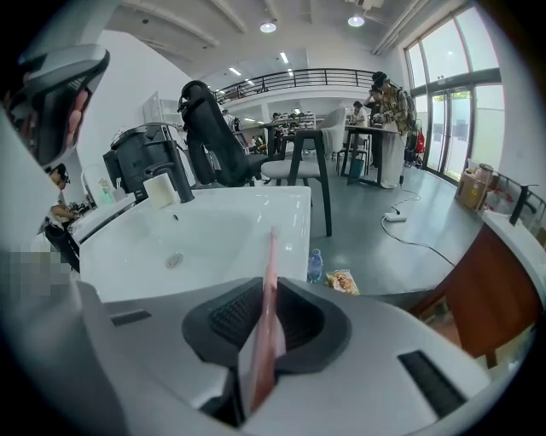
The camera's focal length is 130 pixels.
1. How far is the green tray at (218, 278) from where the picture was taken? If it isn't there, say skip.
skip
2. For this image, is the point at (240, 108) less than 80 inches away from the camera?
no
3. Report the point-to-point distance between the point at (229, 215) and the point at (168, 146).
Around 10.1 inches.
4. Locate the pale cup with one point. If it isn't there, say skip.
(161, 188)
5. Give a pixel on a small bottle, and its distance along the optical axis in inches. If it isn't there, say skip.
(315, 263), 19.8 inches
6. Depth estimate for the white sink counter at (281, 209), please. If it isn't there, say skip.
It's roughly 9.6 inches from the lens.
